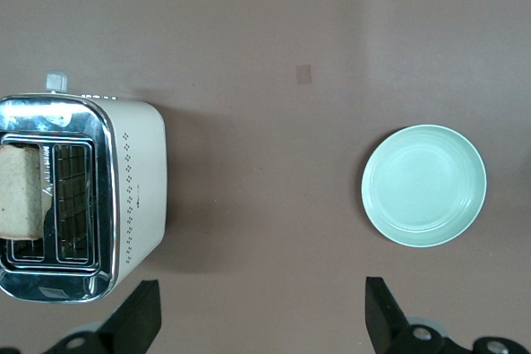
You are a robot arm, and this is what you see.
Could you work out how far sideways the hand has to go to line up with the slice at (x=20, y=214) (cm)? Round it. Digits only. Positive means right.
-29

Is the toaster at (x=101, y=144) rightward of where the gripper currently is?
No

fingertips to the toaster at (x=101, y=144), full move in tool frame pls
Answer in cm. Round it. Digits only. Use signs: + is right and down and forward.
-20, -5, 23

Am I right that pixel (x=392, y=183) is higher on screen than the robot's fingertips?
Yes

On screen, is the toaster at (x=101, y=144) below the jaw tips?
No

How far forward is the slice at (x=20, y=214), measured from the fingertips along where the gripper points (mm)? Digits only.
220

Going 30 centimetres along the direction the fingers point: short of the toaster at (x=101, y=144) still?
No

